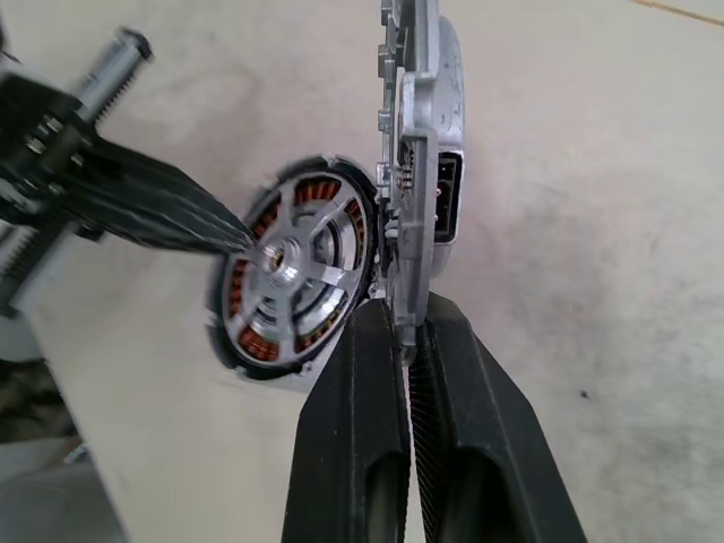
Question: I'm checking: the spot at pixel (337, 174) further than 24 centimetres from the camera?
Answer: No

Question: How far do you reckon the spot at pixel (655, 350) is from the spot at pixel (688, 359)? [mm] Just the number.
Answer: 10

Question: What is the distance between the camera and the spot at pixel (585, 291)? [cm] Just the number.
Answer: 16.1

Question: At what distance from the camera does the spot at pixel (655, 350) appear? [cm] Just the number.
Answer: 14.9

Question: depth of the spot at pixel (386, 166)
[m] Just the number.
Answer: 0.120

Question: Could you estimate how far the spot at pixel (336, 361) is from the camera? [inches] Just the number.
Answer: 2.8

